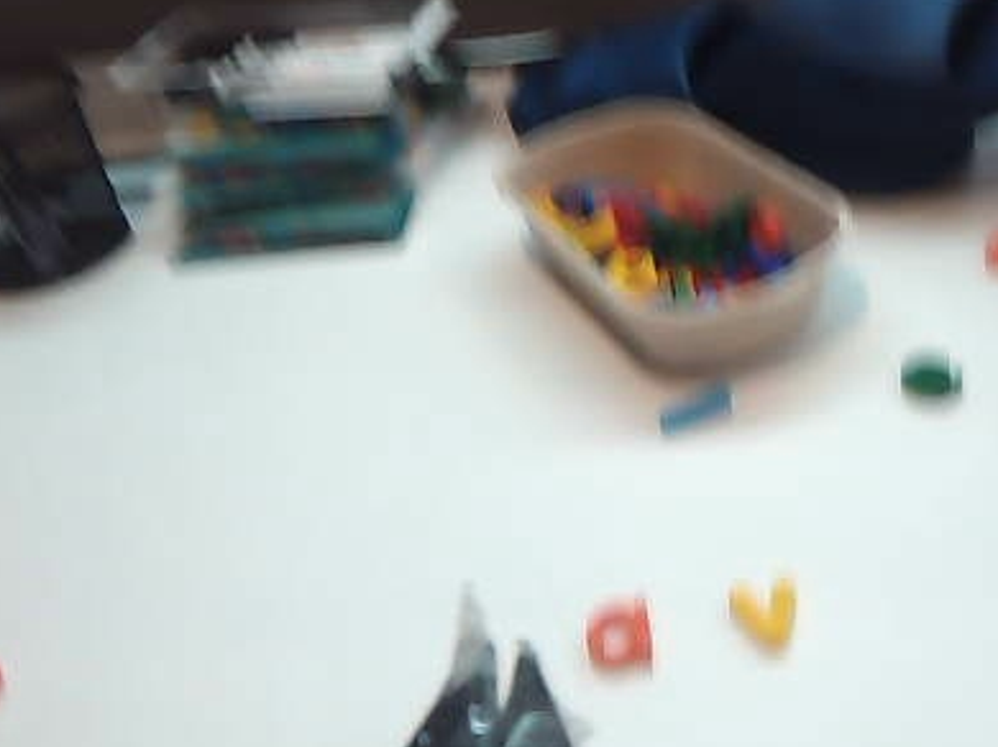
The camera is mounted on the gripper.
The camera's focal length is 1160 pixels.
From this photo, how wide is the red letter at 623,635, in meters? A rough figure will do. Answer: 0.02m
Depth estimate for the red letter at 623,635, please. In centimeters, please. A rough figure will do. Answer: 38cm
